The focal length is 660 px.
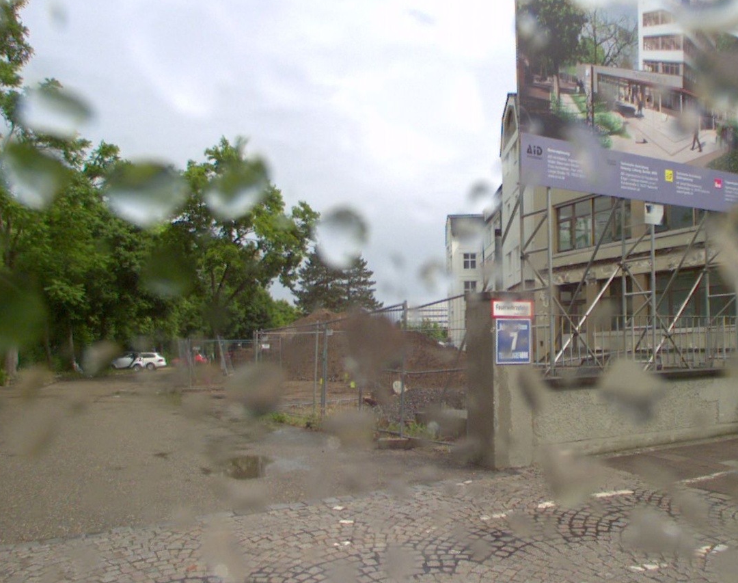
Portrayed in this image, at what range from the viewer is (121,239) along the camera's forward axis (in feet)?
135

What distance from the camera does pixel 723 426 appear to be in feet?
30.1

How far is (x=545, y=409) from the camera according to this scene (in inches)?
302

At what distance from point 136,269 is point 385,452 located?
117 ft

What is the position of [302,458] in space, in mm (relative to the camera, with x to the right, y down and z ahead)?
(-832, 2092, 8219)

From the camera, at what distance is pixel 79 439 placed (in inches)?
430

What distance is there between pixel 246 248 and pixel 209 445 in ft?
96.3

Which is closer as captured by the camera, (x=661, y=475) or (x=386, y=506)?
(x=386, y=506)

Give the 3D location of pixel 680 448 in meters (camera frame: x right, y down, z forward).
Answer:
(3.99, 1.98, 8.14)

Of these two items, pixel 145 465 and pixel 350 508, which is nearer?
pixel 350 508

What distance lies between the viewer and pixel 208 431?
11585mm

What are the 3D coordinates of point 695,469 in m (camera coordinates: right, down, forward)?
(3.60, 1.94, 6.99)

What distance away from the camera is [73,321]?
41.2 m

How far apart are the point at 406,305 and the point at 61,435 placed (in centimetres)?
656

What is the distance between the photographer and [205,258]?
1226 inches

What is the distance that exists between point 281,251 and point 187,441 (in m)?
21.2

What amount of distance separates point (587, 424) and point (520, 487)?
2.21 meters

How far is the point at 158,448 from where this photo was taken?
949 centimetres

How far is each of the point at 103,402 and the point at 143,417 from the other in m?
5.16

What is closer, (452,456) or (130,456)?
(452,456)

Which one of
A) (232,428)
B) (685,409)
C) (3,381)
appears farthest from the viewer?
(3,381)

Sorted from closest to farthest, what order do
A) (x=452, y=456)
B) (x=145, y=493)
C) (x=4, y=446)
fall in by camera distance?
1. (x=145, y=493)
2. (x=452, y=456)
3. (x=4, y=446)

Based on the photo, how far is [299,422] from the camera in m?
12.7
